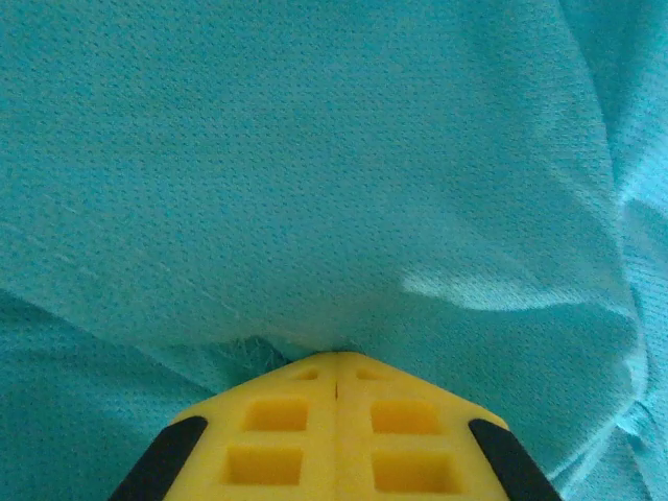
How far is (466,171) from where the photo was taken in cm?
9.6

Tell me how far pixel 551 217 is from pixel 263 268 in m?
0.072

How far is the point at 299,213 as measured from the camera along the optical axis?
87mm

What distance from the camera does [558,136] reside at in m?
0.101

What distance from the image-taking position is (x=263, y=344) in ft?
0.291

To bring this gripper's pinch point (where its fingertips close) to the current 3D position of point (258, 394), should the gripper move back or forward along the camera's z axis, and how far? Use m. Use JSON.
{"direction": "back", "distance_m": 0.023}

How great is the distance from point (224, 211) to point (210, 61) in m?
0.029

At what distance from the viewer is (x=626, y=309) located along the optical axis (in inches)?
4.19

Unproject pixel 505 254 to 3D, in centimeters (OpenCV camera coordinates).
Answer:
(4.2, 0.1, 10.0)

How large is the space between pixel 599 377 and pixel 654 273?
3.4 cm

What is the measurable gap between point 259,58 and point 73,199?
0.046m

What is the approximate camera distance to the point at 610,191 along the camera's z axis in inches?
4.09

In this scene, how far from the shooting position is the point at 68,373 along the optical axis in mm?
84

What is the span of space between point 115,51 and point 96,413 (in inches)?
2.83

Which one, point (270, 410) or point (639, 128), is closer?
point (270, 410)

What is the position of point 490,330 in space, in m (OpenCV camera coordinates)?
(0.038, 0.020, 0.099)

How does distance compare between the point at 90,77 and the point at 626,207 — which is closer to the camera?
the point at 90,77

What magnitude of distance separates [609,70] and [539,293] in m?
0.062

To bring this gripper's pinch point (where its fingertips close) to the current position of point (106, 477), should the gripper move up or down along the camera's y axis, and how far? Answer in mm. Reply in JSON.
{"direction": "down", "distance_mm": 19}

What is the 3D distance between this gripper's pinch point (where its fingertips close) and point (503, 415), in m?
0.042

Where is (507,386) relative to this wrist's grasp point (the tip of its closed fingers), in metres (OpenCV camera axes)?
(0.041, 0.004, 0.003)

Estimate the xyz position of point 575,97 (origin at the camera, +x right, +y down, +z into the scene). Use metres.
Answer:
(0.061, -0.038, 0.101)

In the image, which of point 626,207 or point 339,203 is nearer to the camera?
point 339,203

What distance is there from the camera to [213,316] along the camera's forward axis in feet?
0.279

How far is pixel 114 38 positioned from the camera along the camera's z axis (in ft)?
0.245
